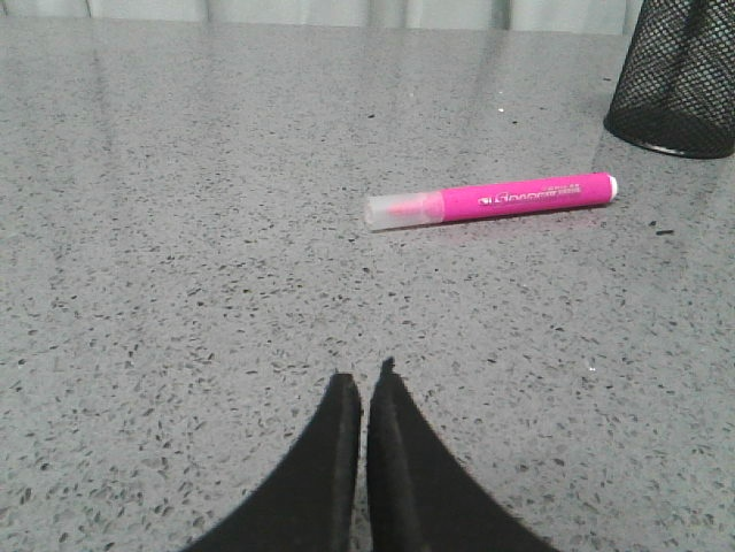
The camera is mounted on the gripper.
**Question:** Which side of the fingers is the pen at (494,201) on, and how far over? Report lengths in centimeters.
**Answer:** Estimate: 6.2 centimeters right.

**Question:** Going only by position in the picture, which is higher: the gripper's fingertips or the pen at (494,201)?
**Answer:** In the picture, the pen at (494,201) appears higher than the gripper's fingertips.

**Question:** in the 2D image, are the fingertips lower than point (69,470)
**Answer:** No.

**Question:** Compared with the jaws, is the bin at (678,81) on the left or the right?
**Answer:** It's right for the bin at (678,81).

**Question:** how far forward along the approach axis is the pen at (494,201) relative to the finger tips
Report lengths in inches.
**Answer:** Around 6.3 inches forward.

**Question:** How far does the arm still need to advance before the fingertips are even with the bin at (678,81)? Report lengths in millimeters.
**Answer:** The bin at (678,81): 247 millimeters.

